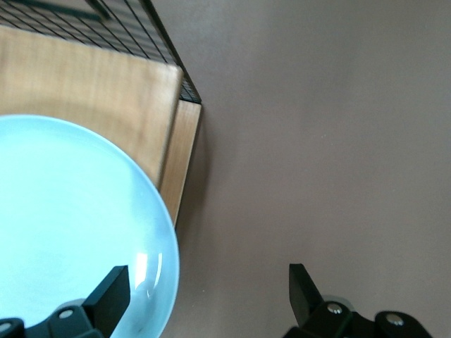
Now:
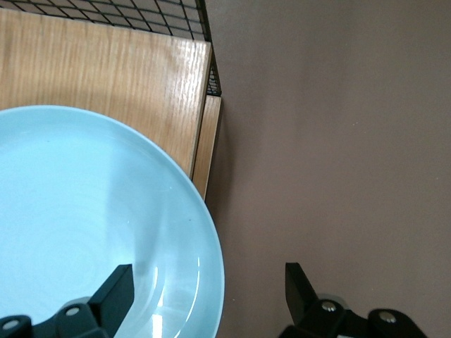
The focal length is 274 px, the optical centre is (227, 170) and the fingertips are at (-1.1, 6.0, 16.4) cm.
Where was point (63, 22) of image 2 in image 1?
[52, 40]
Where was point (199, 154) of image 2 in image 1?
[174, 158]
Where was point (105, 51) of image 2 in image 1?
[88, 68]
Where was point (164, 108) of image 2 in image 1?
[138, 121]
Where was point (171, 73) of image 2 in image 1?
[145, 91]
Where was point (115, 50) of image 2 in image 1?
[97, 68]
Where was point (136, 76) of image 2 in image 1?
[114, 92]
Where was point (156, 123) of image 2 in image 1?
[130, 134]
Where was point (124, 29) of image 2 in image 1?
[106, 50]
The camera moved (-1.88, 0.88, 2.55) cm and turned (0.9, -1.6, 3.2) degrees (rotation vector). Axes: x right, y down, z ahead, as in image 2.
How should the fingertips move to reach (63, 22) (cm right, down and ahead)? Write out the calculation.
Match in image 1: (52, 40)
Lens distortion: small
Corrected for the turn = (52, 40) rotated by (-0.9, 1.6, -3.2) degrees = (57, 57)
Parallax in y = 57 − 22 = 35 px
Pixels from centre = 57 − 170 = -113 px
Depth = (focal length × move down − pixels from centre × move ahead) ÷ parallax = (274 × 0.88 − (-113) × 2.55) ÷ 35 = (241.12 − (-288.15)) ÷ 35 = 529.27 ÷ 35 = 15.1 cm
Right of the camera ≈ -9.2 cm
Down from the camera ≈ -8.3 cm
Offset = (right, down, depth) − fingertips = (-9.2, -8.3, 15.1) − (-1.1, 6.0, 16.4) = (-8.1, -14.3, -1.3) cm
Is that point where the fingertips would close? no
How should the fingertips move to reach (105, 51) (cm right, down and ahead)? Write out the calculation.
Match in image 1: (88, 68)
Lens distortion: small
Corrected for the turn = (88, 68) rotated by (-0.9, 1.6, -3.2) degrees = (93, 82)
Parallax in y = 82 − 51 = 31 px
Pixels from centre = 82 − 170 = -88 px
Depth = (focal length × move down − pixels from centre × move ahead) ÷ parallax = (274 × 0.88 − (-88) × 2.55) ÷ 31 = (241.12 − (-224.4)) ÷ 31 = 465.52 ÷ 31 = 15.0 cm
Right of the camera = (x − centre x) × depth ÷ focal length = (105 − 227) × 15.0 ÷ 274 = -6.7 cm
Down from the camera = (y − centre y) × depth ÷ focal length = (51 − 170) × 15.0 ÷ 274 = -6.5 cm
Offset = (right, down, depth) − fingertips = (-6.7, -6.5, 15.0) − (-1.1, 6.0, 16.4) = (-5.6, -12.5, -1.4) cm
Is that point where the fingertips would close? no
